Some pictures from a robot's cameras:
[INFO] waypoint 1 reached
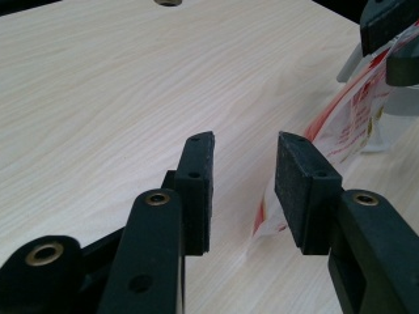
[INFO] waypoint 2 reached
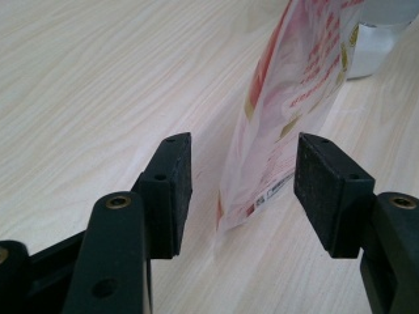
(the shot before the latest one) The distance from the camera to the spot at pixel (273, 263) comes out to 242 mm.
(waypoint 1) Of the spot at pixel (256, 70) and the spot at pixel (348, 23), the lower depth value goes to the spot at pixel (256, 70).
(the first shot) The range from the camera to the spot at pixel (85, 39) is 399 mm.
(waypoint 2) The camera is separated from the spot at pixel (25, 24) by 313 mm.
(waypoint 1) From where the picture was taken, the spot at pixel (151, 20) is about 447 mm away.
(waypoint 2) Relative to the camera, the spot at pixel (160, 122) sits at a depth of 252 mm.
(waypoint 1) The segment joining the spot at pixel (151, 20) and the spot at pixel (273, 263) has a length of 396 mm.
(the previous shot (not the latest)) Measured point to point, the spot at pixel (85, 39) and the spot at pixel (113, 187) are 244 mm apart.
